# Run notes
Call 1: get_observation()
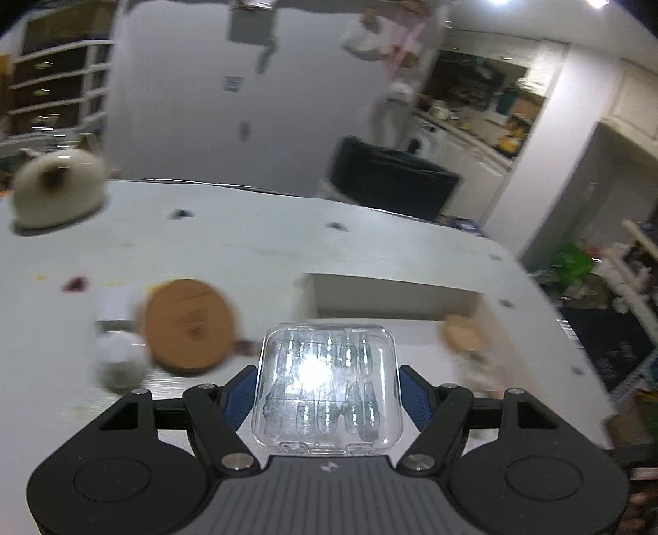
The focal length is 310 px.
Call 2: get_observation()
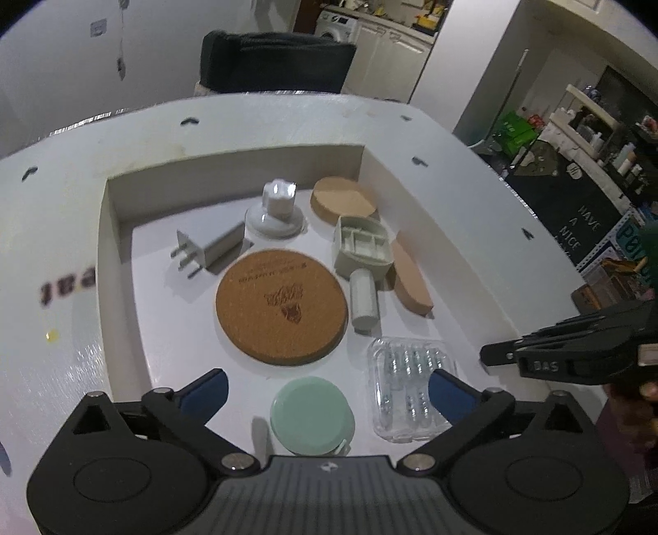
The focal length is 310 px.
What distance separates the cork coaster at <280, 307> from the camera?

Approx. 0.219 meters.

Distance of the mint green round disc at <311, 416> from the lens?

Approx. 0.176 meters.

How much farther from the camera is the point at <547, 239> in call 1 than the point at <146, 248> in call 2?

1.309 meters.

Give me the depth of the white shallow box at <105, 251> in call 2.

Approx. 0.174 meters.

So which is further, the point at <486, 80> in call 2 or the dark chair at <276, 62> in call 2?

The point at <486, 80> in call 2.

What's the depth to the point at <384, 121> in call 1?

Approx. 1.017 meters.

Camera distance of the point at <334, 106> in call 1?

Approx. 0.946 meters.

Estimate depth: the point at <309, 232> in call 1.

Approx. 0.475 meters.

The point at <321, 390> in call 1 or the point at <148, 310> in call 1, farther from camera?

The point at <148, 310> in call 1.

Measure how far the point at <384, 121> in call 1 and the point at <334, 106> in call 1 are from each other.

Approx. 0.203 meters.

